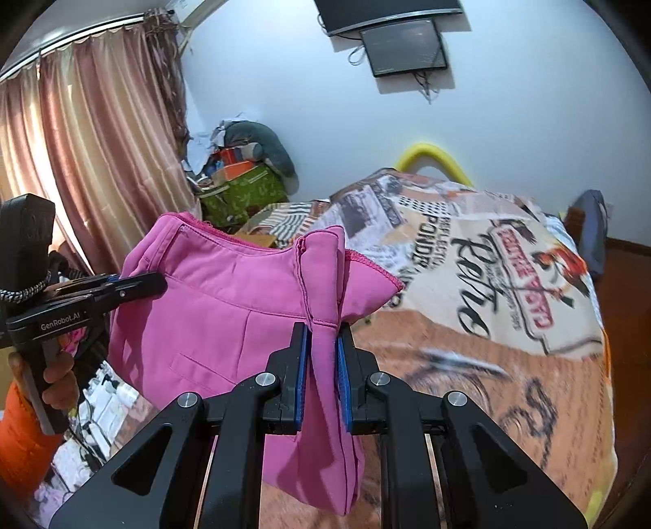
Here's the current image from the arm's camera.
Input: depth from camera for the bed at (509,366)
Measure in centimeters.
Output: It's roughly 22.6 cm from the lens.
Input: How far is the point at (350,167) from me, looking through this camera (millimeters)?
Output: Roughly 1473 mm.
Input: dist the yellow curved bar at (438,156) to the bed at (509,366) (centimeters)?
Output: Looks like 124.1 cm.
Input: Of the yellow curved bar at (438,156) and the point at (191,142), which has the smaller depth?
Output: The yellow curved bar at (438,156) is closer to the camera.
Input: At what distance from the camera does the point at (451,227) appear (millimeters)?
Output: Depth: 508 mm.
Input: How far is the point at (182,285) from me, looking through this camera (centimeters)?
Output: Roughly 17.5 cm.
